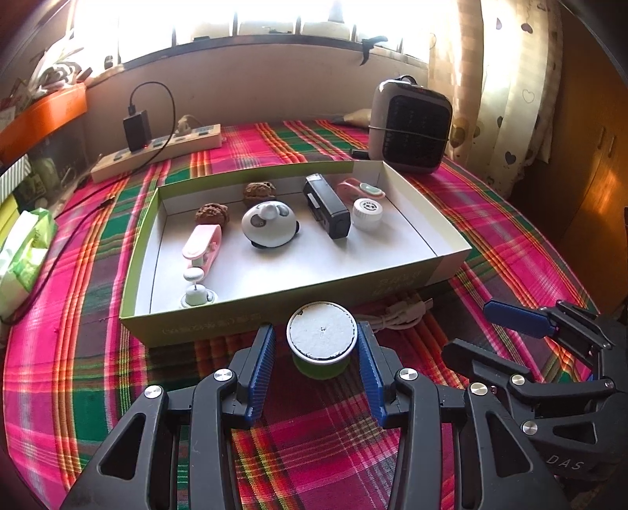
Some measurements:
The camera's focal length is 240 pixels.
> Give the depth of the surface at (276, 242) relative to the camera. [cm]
Its depth is about 18.7 centimeters.
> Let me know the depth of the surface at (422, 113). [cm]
Looks like 24.8 centimeters.
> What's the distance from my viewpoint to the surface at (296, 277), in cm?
About 17.3 centimeters from the camera.
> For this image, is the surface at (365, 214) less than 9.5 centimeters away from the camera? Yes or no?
no
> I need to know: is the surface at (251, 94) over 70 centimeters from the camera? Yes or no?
no
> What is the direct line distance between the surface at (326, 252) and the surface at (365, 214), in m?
About 0.050 meters apart.
